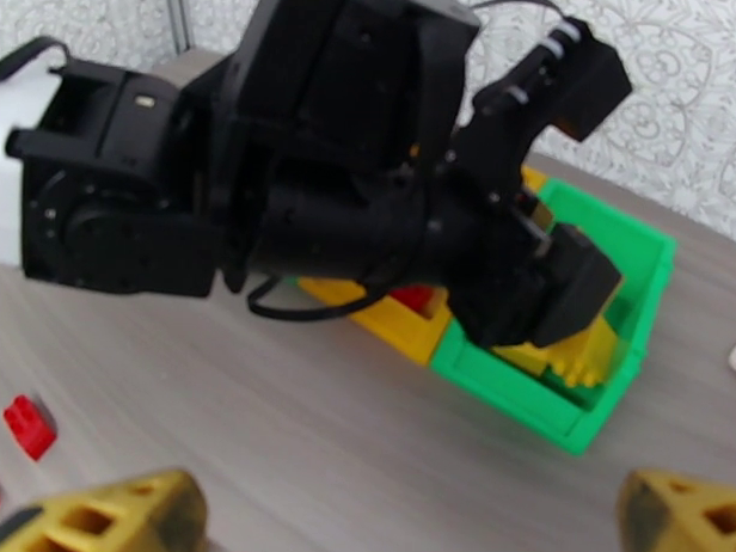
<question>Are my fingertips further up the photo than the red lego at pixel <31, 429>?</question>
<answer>no</answer>
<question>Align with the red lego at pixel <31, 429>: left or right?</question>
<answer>left</answer>
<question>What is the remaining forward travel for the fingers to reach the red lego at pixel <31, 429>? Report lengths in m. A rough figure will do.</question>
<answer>roughly 0.13 m</answer>
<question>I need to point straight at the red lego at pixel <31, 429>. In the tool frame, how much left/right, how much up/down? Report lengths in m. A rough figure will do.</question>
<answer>0.30 m to the left, 0.16 m down</answer>
